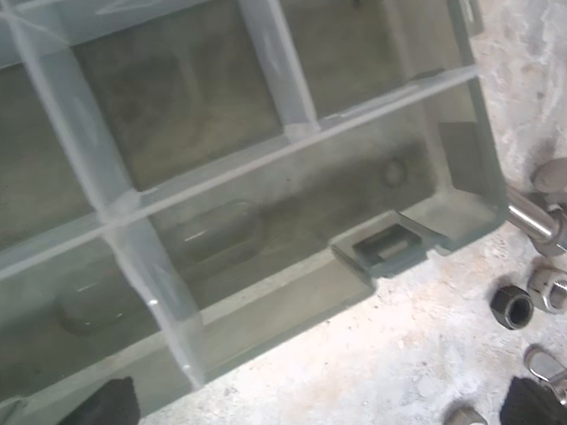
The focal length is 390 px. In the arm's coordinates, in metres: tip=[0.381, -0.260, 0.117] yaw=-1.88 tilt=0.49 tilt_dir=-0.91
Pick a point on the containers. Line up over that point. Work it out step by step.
Containers: at (167, 84)
Going straight down, the gripper lands at: (255, 265)
Error right in the image ≈ -0.038 m
Error up in the image ≈ 0.081 m
Image right, in the arm's axes = (cos(yaw), sin(yaw)) = (cos(-1.88), sin(-1.88)) = (-0.304, -0.953)
Image up, in the arm's axes = (-sin(yaw), cos(yaw)) = (0.953, -0.304)
Move = error right * image right + error up * image up = -0.038 * (-0.304, -0.953) + 0.081 * (0.953, -0.304) = (0.089, 0.012) m
New position = tip + move = (0.381, -0.260) + (0.089, 0.012) = (0.470, -0.248) m
Length of the move = sqrt(0.089^2 + 0.012^2) = 0.090 m
Already lined up (within 0.02 m)? 0.090 >= 0.02, so no
